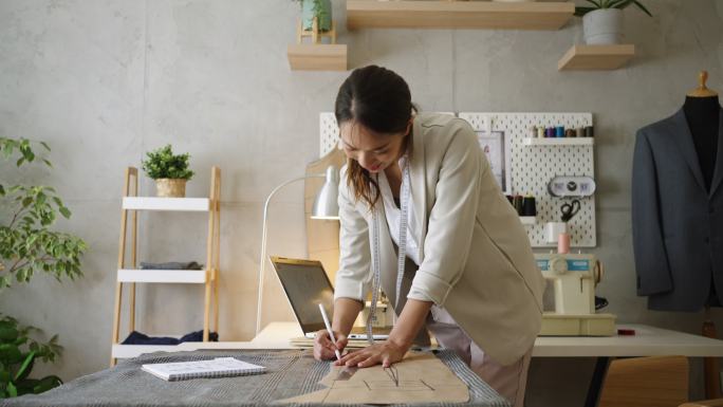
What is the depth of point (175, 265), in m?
2.83
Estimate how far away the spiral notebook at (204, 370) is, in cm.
120.8
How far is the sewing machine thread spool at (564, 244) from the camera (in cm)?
264.3
